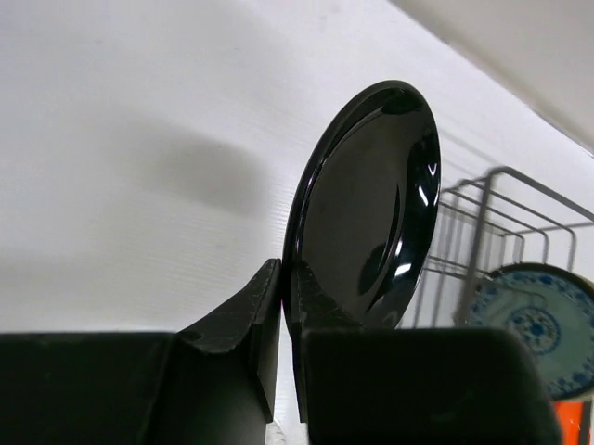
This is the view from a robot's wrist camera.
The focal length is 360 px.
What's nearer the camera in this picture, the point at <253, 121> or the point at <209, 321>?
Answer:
Pretty sure it's the point at <209, 321>.
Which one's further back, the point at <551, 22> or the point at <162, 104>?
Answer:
The point at <551, 22> is further.
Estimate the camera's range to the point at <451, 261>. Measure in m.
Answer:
0.45m from the camera.
